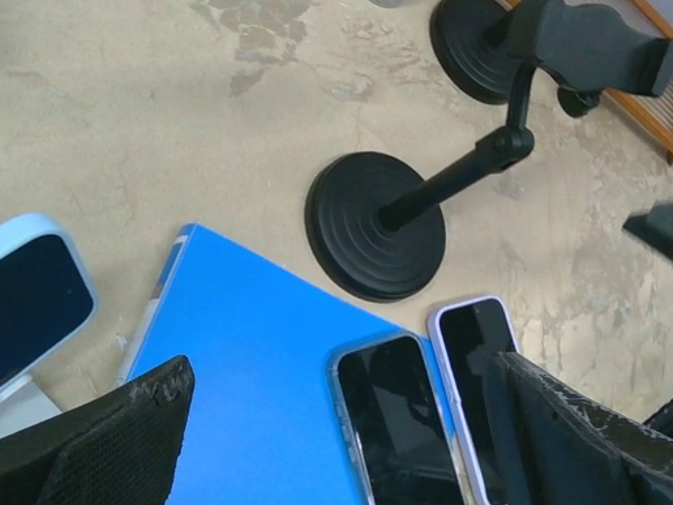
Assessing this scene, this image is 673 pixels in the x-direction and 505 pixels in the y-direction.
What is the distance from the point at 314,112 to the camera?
0.421 meters

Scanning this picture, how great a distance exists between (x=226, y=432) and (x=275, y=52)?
0.269 m

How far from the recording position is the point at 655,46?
0.799 ft

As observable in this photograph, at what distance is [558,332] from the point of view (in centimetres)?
47.6

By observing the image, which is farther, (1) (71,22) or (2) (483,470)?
(2) (483,470)

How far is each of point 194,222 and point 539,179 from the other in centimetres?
32.6

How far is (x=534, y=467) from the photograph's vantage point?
11.8 cm

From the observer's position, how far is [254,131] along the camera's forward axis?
0.393 m

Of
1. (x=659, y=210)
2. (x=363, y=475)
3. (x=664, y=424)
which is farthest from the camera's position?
(x=664, y=424)

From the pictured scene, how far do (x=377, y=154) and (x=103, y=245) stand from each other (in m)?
0.199

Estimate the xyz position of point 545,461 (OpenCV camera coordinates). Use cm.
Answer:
(4.3, 4.3, 11.1)

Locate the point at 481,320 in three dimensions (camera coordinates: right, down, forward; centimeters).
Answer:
(11.2, 5.2, 42.3)

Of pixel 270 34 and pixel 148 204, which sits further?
pixel 270 34

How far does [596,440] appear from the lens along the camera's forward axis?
85 millimetres

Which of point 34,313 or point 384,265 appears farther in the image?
point 384,265

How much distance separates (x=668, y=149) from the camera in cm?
62.4

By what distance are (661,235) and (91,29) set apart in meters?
0.365

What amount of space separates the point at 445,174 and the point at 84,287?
7.99 inches

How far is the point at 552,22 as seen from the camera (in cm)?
22.7

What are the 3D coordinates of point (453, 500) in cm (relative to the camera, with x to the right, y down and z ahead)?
(8.0, 16.8, 36.9)

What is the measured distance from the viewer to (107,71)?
358 millimetres

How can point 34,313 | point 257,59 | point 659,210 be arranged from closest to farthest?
point 34,313 → point 659,210 → point 257,59

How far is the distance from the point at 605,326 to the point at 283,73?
363 mm
